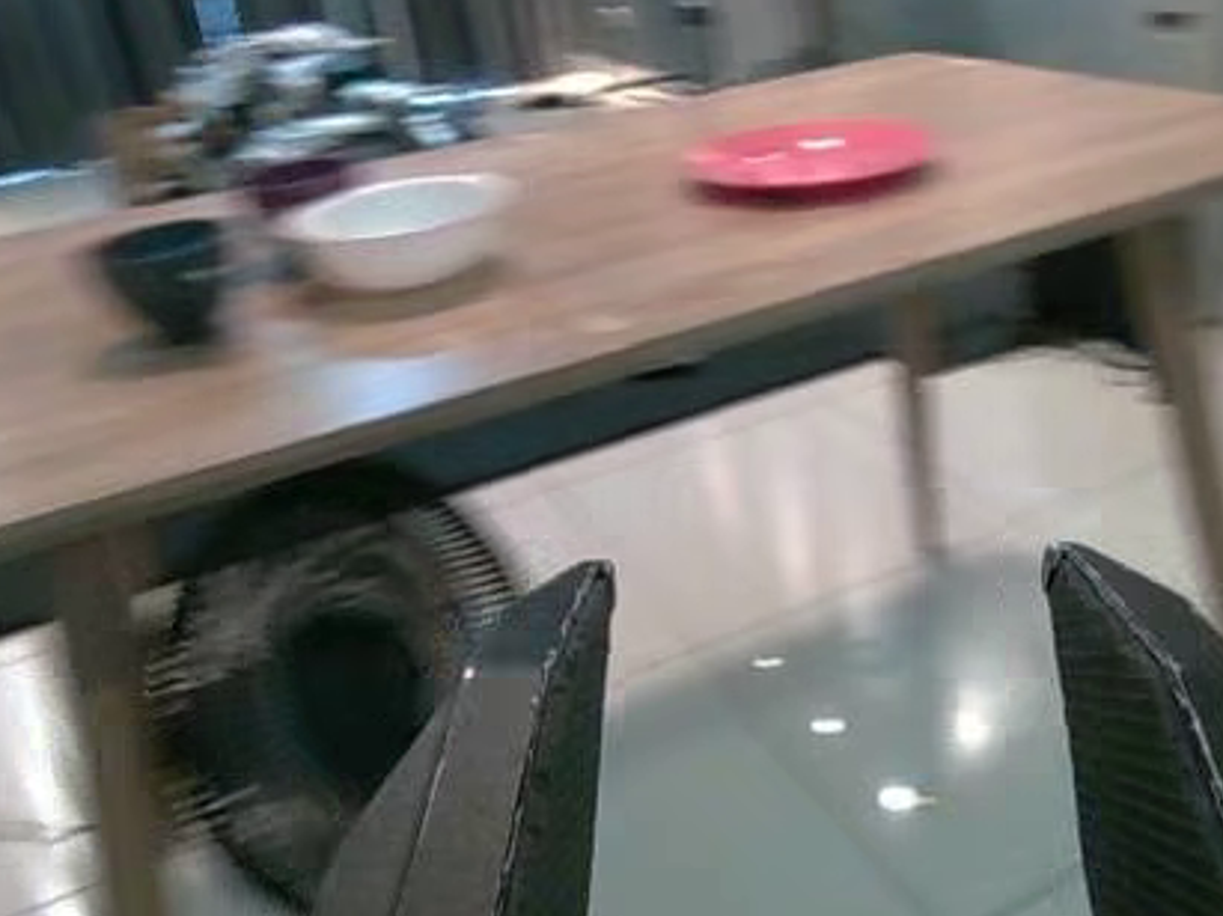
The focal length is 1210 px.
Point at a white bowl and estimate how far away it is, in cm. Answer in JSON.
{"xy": [394, 224], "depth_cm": 84.5}
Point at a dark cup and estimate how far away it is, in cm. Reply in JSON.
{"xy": [168, 281], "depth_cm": 72.4}
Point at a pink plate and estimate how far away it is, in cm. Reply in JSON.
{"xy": [804, 159], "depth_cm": 97.4}
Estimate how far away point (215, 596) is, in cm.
79.3
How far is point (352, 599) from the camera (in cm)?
83.7
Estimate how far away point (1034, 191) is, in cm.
85.6
